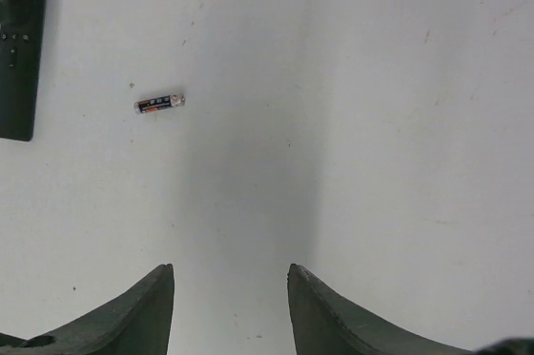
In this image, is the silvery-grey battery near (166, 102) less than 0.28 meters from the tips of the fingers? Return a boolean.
true
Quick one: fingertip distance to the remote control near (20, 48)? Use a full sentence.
Measured at the fingertips, my distance to the remote control near (20, 48) is 32.4 centimeters.
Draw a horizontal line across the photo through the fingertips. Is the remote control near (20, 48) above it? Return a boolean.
True.
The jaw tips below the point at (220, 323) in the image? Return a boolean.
False.
